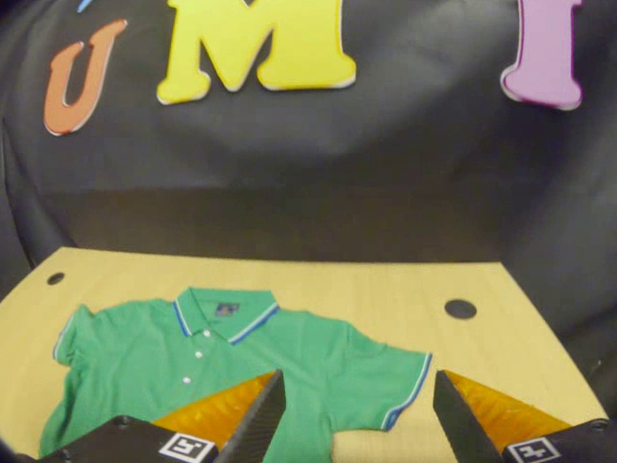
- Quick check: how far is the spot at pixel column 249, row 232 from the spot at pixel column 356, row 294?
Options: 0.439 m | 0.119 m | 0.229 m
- 0.229 m
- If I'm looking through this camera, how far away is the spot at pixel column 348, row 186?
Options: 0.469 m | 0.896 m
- 0.469 m
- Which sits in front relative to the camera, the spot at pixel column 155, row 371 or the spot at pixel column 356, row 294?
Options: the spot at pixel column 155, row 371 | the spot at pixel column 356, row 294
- the spot at pixel column 155, row 371
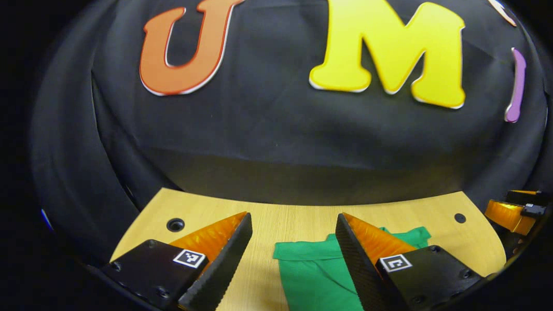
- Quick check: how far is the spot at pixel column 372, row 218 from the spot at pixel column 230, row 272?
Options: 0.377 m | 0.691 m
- 0.377 m
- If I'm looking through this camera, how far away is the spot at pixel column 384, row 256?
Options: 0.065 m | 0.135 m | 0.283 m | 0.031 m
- 0.065 m
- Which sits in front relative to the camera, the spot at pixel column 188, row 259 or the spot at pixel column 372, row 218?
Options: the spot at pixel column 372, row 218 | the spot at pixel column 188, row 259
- the spot at pixel column 188, row 259
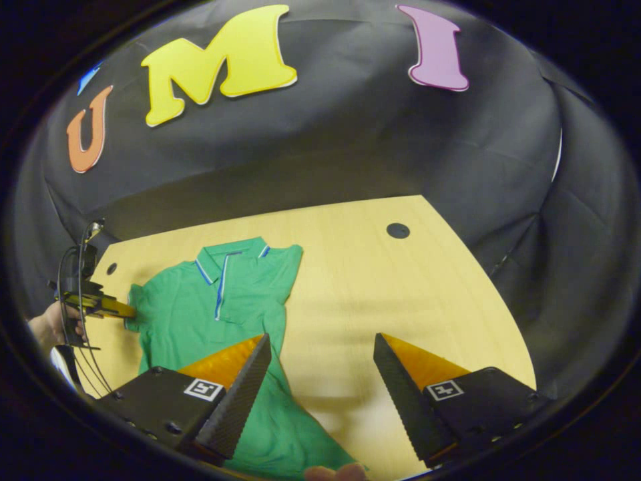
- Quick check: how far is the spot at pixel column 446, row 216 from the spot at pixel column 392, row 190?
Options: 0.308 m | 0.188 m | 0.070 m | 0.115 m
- 0.188 m
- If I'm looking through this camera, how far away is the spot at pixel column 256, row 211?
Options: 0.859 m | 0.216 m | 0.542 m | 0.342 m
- 0.542 m
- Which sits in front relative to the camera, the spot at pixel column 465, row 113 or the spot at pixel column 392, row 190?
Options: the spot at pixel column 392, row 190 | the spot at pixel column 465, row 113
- the spot at pixel column 465, row 113
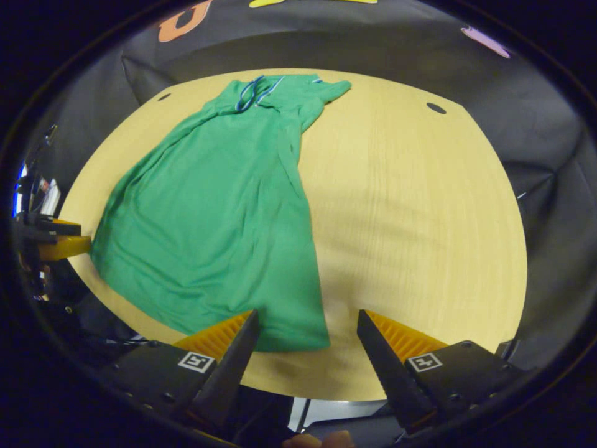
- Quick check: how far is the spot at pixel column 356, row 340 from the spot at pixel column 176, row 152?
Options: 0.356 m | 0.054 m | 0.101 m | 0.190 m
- 0.356 m
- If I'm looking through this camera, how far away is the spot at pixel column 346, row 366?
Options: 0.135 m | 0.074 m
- 0.135 m
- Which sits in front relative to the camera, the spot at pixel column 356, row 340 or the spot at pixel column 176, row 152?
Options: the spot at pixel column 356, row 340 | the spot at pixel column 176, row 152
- the spot at pixel column 356, row 340
